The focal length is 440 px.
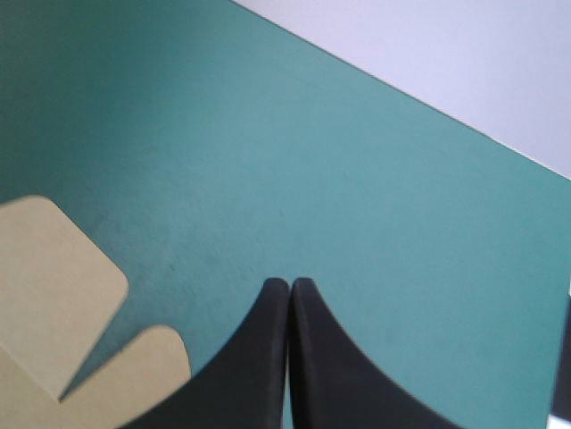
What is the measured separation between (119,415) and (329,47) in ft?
1.435

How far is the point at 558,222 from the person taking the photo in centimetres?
55.1

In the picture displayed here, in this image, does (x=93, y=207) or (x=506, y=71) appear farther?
(x=506, y=71)

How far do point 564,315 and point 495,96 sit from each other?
0.878 ft

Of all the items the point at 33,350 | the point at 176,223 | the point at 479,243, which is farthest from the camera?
the point at 479,243

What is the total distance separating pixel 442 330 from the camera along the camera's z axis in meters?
0.462

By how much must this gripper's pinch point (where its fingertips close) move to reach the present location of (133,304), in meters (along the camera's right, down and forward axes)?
(-0.132, 0.063, 0.261)

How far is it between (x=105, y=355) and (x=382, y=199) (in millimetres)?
310

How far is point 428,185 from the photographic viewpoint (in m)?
0.512

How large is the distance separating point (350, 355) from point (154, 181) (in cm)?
36.7

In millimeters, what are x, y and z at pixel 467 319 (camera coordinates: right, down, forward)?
(195, 134, 474)

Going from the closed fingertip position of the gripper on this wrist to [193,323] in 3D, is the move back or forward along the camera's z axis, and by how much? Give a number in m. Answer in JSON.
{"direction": "forward", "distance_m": 0.271}

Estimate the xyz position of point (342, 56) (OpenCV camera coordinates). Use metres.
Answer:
(0.070, -0.166, 0.537)

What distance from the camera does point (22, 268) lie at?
36.4 centimetres

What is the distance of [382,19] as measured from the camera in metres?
0.507

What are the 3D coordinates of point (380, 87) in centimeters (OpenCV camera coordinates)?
(11.6, -12.9, 53.6)

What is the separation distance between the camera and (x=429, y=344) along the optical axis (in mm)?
453

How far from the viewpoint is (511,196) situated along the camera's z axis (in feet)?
1.779

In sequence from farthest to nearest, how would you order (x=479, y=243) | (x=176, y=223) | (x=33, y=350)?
(x=479, y=243) > (x=176, y=223) > (x=33, y=350)

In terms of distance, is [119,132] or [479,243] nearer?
[119,132]

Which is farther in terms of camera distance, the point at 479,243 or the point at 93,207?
the point at 479,243

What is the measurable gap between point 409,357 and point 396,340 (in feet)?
0.066

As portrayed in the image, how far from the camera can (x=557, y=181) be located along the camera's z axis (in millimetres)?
572

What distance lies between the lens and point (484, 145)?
1.821 ft

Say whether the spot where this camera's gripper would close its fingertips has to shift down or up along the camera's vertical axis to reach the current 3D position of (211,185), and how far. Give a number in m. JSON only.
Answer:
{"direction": "up", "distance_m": 0.040}

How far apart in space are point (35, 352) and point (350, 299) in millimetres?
278

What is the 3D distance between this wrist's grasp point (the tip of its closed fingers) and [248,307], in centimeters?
30.0
